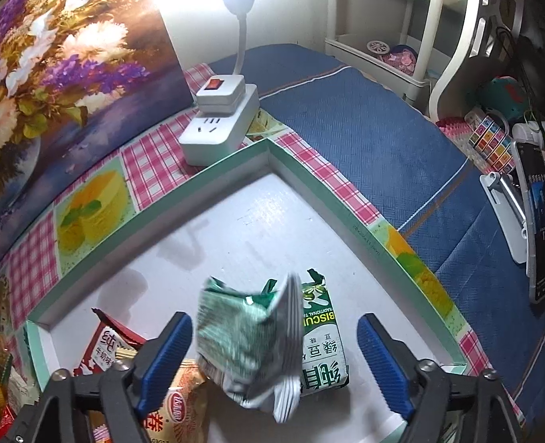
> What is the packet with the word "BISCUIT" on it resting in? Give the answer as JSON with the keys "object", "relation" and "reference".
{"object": "biscuit packet", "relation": "in", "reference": "white tray with a green rim"}
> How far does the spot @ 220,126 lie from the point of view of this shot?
21.3 cm
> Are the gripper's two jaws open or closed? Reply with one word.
Open
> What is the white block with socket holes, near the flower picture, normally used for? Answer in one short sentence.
It is used to plug in electrical devices and supply them with power.
